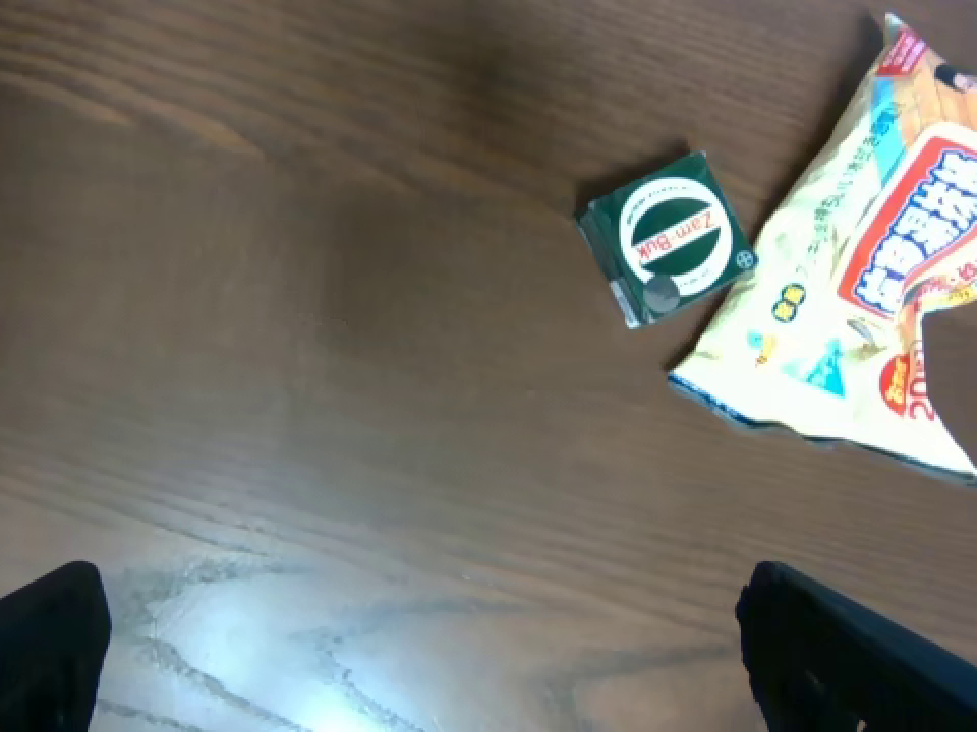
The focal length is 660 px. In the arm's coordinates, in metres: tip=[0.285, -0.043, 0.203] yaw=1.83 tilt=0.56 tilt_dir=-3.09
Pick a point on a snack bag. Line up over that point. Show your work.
Snack bag: pixel (916, 216)
Going straight down, the gripper lands at: (355, 481)
Error right in the image: about 0.238 m
Error up in the image: about 0.120 m
Image right, in the arm's axes = (cos(yaw), sin(yaw)) = (cos(1.83), sin(1.83)) = (-0.256, 0.967)
Image up, in the arm's axes = (-sin(yaw), cos(yaw)) = (-0.967, -0.256)
Move = error right * image right + error up * image up = 0.238 * (-0.256, 0.967) + 0.120 * (-0.967, -0.256) = (-0.177, 0.199) m
Target = tip + move = (0.285, -0.043) + (-0.177, 0.199) = (0.108, 0.156) m
Distance to move = sqrt((-0.177)^2 + 0.199^2) = 0.266 m
Lined up before the move (within 0.02 m)? 0.266 >= 0.02, so no
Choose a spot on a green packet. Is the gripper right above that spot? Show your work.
Green packet: pixel (660, 226)
Going straight down, the gripper lands at: (355, 481)
Error right in the image: about 0.137 m
Error up in the image: about 0.120 m
Image right, in the arm's axes = (cos(yaw), sin(yaw)) = (cos(1.83), sin(1.83)) = (-0.256, 0.967)
Image up, in the arm's axes = (-sin(yaw), cos(yaw)) = (-0.967, -0.256)
Move = error right * image right + error up * image up = 0.137 * (-0.256, 0.967) + 0.120 * (-0.967, -0.256) = (-0.151, 0.102) m
Target = tip + move = (0.285, -0.043) + (-0.151, 0.102) = (0.134, 0.059) m
Distance to move = sqrt((-0.151)^2 + 0.102^2) = 0.182 m
Lined up (within 0.02 m)? 0.182 >= 0.02, so no
